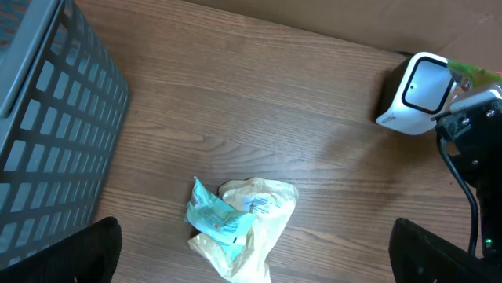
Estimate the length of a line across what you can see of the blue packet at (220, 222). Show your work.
Actual size ≈ 10.3 cm
Opposite edges: (189, 202), (245, 238)
Size in the image = √((245 - 189)² + (238 - 202)²) = 67 px
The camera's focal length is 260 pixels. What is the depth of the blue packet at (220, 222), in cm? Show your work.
Depth = focal length · actual size / size in the image = 260 · 10.3 / 67 = 40.0 cm
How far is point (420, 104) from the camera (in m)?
0.427
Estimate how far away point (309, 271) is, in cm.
43.9
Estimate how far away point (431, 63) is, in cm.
41.9
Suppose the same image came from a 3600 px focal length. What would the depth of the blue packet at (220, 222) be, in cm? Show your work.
Depth = focal length · actual size / size in the image = 3600 · 10.3 / 67 = 553.4 cm
